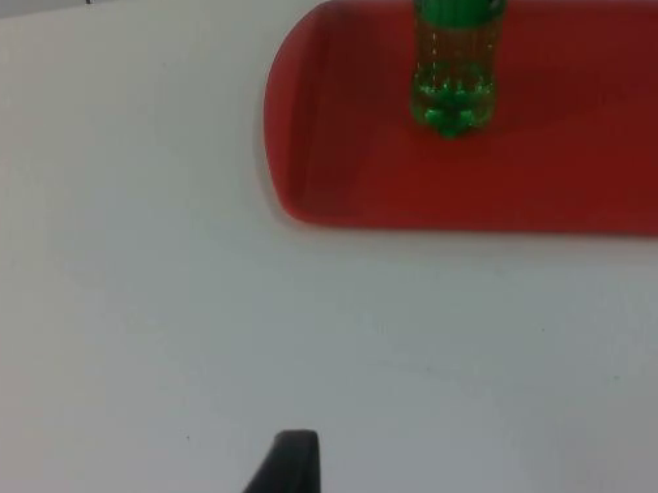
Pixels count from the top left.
The camera sees the spot at x=95, y=145 at a depth of 60 cm.
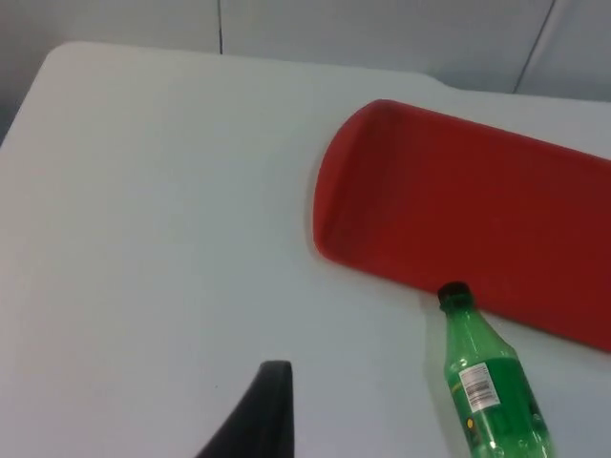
The camera sees the spot at x=279, y=93 at a depth of 72 cm.
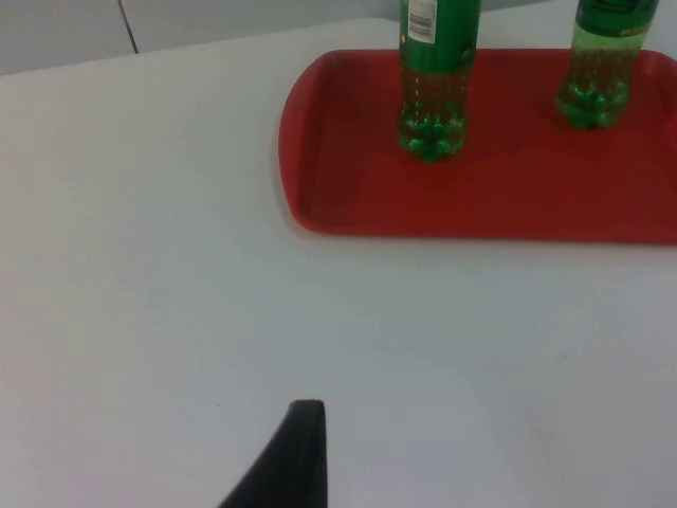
The camera sees the spot at x=638, y=475 at a depth of 39 cm.
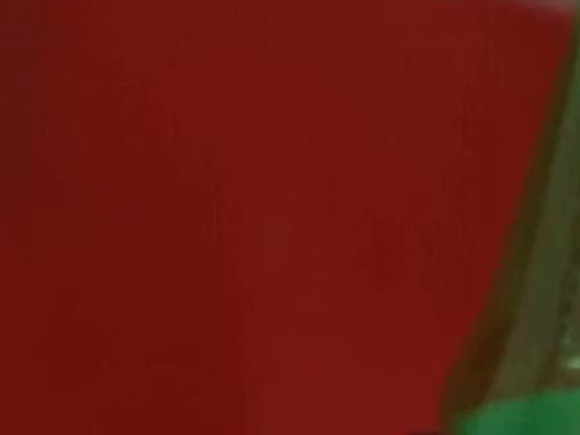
The camera sees the spot at x=367, y=166 at a depth of 36 cm.
